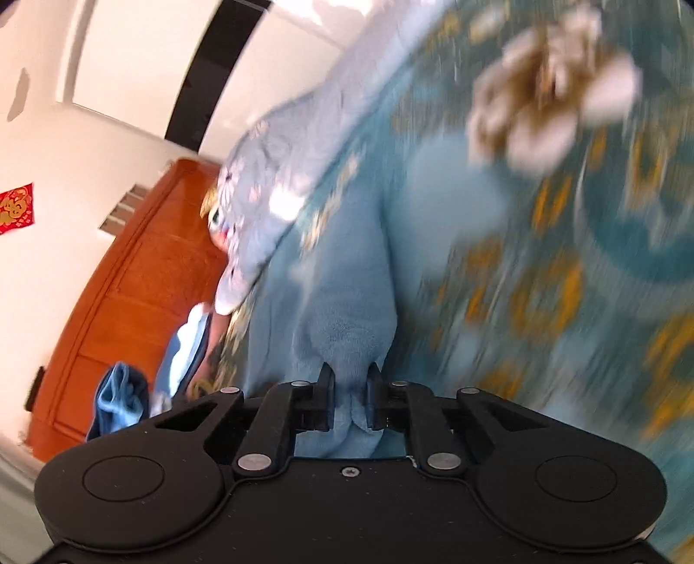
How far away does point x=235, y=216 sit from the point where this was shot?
45.2 in
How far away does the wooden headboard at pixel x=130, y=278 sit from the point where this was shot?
41.9 in
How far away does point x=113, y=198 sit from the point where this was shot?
53.1 in
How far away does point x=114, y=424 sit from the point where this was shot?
14.4 in
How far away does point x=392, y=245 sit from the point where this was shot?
10.7 in
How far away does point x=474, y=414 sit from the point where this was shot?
2.9 in
